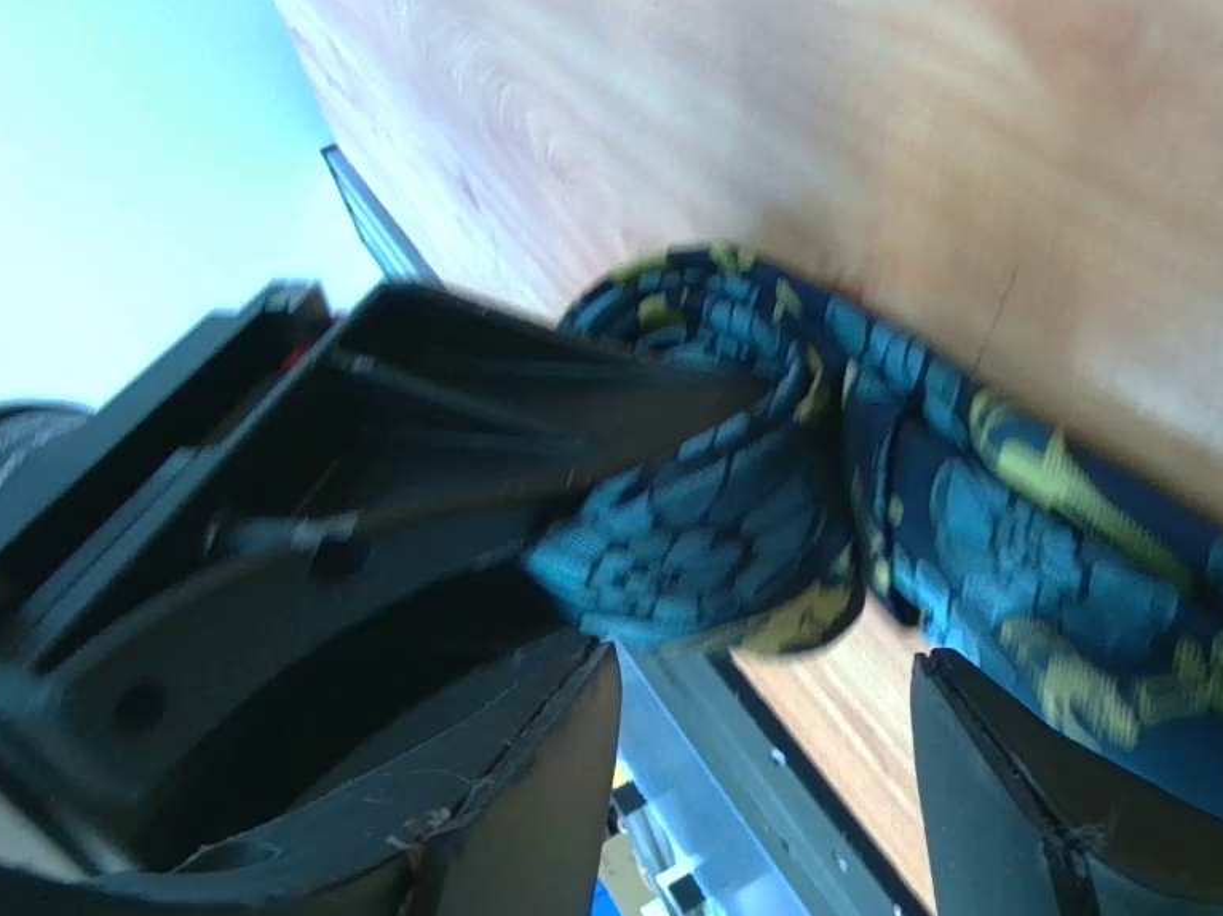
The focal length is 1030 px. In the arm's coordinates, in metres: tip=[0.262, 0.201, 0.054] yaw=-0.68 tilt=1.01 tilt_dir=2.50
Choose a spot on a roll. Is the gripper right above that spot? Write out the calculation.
Roll: pixel (714, 535)
Spot straight below the gripper: (932, 565)
Error right in the picture ≈ -0.025 m
Error up in the picture ≈ -0.001 m
Picture right, in the arm's axes = (cos(yaw), sin(yaw)) = (cos(-0.68), sin(-0.68)) = (0.778, -0.629)
Picture up, in the arm's axes = (-sin(yaw), cos(yaw)) = (0.629, 0.778)
Move = error right * picture right + error up * picture up = -0.025 * (0.778, -0.629) + (-0.001) * (0.629, 0.778) = (-0.020, 0.015) m
New position = tip + move = (0.262, 0.201) + (-0.020, 0.015) = (0.242, 0.216) m
Length of the move = sqrt((-0.020)^2 + 0.015^2) = 0.025 m
Lined up (within 0.02 m)? 0.025 >= 0.02, so no
